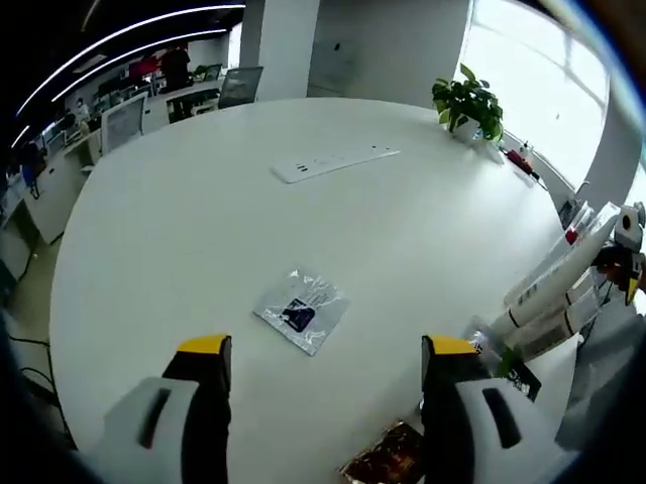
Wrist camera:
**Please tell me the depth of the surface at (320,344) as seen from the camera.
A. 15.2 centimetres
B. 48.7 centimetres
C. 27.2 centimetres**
A

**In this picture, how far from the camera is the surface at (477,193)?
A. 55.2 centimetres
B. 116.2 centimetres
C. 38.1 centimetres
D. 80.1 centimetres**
C

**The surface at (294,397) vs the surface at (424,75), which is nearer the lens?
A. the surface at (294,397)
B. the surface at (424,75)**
A

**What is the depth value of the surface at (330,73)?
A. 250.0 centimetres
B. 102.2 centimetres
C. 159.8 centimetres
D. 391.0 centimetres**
A

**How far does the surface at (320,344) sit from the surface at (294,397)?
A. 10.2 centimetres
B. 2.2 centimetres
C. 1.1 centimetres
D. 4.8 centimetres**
D

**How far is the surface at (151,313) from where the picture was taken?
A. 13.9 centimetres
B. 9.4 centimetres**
A

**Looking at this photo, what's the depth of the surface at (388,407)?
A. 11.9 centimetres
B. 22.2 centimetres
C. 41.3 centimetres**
A

